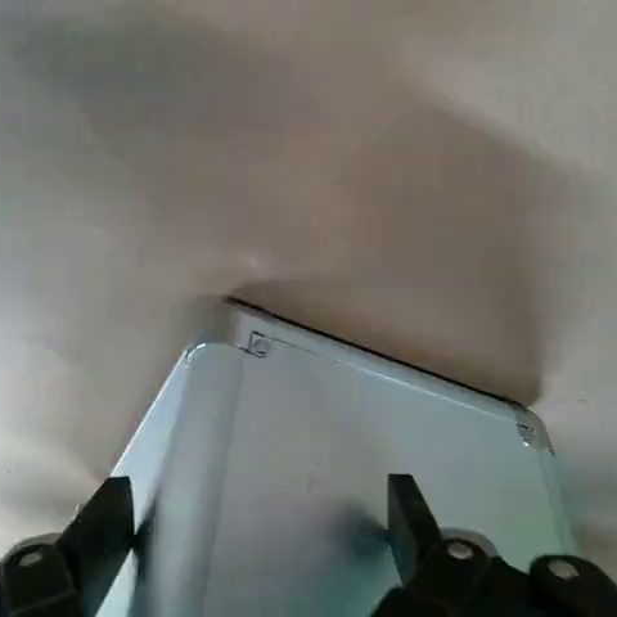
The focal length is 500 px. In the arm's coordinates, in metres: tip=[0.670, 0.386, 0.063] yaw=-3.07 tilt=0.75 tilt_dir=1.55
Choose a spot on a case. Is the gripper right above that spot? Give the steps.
Case: pixel (366, 450)
Spot straight below the gripper: (282, 333)
Offset right in the picture: about 0.032 m
Offset up in the picture: about 0.002 m
Picture right, in the arm's axes = (cos(yaw), sin(yaw)) = (cos(-3.07), sin(-3.07)) = (-0.997, -0.072)
Picture up, in the arm's axes = (-sin(yaw), cos(yaw)) = (0.072, -0.997)
Move = offset right * picture right + offset up * picture up = 0.032 * (-0.997, -0.072) + 0.002 * (0.072, -0.997) = (-0.032, -0.004) m
Goal = tip + move = (0.670, 0.386) + (-0.032, -0.004) = (0.638, 0.382) m
Length of the move = sqrt((-0.032)^2 + (-0.004)^2) = 0.032 m
Lined up (within 0.02 m)? 0.032 >= 0.02, so no
